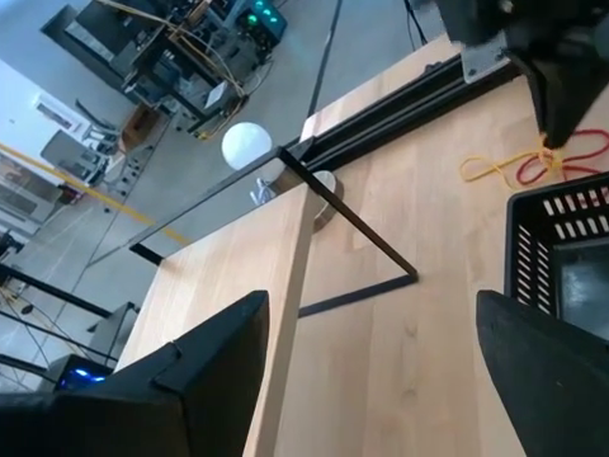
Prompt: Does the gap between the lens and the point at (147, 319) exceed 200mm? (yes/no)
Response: yes

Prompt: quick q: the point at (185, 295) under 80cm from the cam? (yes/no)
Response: yes

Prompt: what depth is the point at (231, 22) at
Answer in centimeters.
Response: 421.8cm.

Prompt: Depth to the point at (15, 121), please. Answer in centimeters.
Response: Around 439.3cm.

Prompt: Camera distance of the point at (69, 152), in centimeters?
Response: It's 470.9cm away.

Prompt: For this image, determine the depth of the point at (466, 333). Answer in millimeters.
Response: About 306mm from the camera.

